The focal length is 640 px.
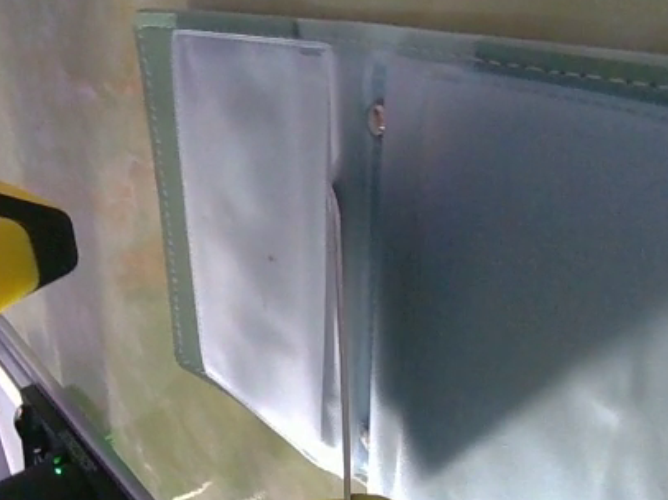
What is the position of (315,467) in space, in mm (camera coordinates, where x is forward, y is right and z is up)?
(174, -5, -60)

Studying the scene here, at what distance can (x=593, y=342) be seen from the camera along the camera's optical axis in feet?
0.306

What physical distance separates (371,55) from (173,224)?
0.094 metres

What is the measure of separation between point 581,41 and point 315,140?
5.4 centimetres

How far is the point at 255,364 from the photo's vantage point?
0.166 metres

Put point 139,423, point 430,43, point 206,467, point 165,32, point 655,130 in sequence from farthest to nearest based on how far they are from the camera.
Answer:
point 139,423, point 206,467, point 165,32, point 430,43, point 655,130

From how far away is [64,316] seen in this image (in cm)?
33.2

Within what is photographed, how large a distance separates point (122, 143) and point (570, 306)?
0.537ft

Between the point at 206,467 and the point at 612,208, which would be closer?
the point at 612,208

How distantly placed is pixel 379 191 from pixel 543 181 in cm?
3.3

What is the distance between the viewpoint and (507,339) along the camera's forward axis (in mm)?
105

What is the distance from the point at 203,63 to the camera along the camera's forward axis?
15.1 cm

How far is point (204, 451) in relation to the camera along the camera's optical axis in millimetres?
235

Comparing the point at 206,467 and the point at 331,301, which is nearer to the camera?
the point at 331,301

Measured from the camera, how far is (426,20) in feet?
0.346

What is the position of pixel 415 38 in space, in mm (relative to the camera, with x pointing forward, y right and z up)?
(106, 13, 34)

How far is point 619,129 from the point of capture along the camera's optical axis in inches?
3.27

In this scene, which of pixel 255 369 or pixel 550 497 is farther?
pixel 255 369

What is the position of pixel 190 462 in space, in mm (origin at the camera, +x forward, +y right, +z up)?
(249, -57, -84)

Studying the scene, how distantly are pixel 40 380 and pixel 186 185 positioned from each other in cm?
32.2

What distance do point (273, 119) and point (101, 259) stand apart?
0.156m

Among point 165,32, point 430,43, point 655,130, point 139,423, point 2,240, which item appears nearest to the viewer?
point 655,130

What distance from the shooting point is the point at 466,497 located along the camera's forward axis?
0.123 m
